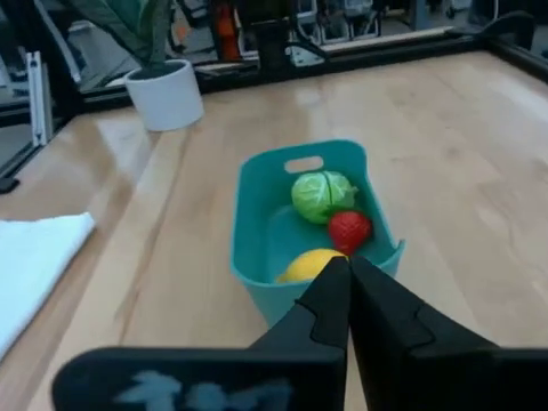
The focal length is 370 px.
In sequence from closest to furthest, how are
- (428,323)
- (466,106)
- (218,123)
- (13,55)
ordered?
(428,323) < (466,106) < (218,123) < (13,55)

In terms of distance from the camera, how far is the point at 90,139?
0.578 metres

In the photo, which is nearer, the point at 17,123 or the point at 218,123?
the point at 218,123

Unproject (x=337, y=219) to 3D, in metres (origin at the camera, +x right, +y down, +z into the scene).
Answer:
(0.048, 0.011, 0.275)

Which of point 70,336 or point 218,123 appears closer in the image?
point 70,336

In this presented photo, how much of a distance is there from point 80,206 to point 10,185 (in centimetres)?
12.9

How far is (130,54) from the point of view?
20.36 inches

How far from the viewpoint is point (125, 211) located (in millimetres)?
400

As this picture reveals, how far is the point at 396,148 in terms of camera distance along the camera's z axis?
1.320 ft

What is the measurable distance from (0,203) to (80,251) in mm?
181

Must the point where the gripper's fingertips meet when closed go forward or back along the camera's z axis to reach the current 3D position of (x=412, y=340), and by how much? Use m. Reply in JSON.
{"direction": "back", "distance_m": 0.051}

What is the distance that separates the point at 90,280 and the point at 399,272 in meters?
0.252

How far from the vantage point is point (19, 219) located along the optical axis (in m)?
0.425

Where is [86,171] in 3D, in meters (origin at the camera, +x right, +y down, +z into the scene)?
(-0.236, -0.043, 0.491)

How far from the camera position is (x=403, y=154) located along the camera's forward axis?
38.9 centimetres

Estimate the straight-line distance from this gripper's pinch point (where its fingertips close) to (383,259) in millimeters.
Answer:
158

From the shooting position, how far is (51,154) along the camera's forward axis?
558mm

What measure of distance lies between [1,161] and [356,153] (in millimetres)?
542

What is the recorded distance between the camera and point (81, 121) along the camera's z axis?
2.137 ft

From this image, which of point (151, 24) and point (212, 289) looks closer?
point (212, 289)

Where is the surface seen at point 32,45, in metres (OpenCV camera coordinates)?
(-0.372, -0.249, 0.608)

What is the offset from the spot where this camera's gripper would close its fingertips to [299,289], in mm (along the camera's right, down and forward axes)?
(-7, 26, 89)

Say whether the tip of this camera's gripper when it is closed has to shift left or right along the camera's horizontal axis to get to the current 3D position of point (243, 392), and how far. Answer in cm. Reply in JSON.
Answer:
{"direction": "left", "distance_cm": 2.4}

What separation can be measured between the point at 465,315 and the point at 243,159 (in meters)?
0.299

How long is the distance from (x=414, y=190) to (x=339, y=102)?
0.785 feet

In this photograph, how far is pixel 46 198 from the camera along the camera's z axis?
45.3 centimetres

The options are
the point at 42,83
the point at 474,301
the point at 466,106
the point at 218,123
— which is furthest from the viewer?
the point at 42,83
